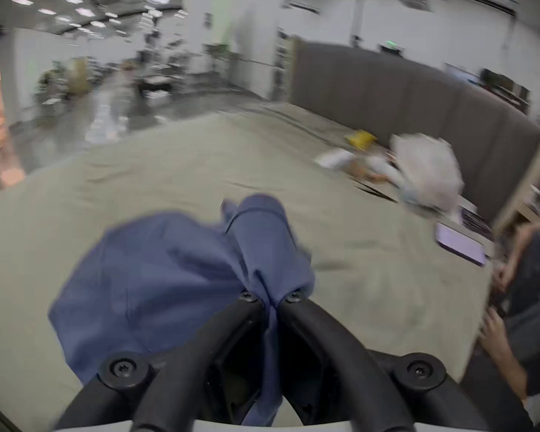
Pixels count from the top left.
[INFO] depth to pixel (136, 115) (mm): 2324
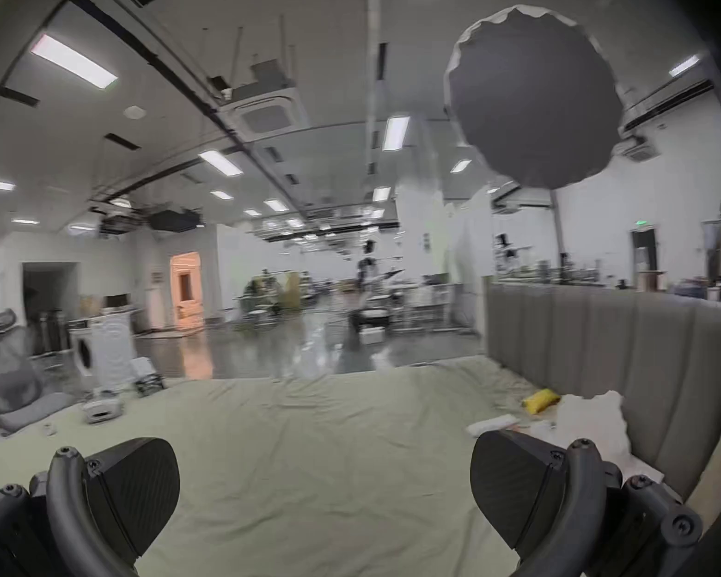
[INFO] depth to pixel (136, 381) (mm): 900
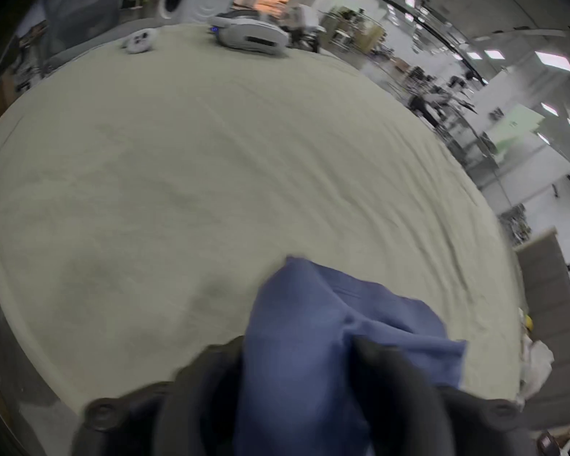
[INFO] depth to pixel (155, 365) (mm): 93
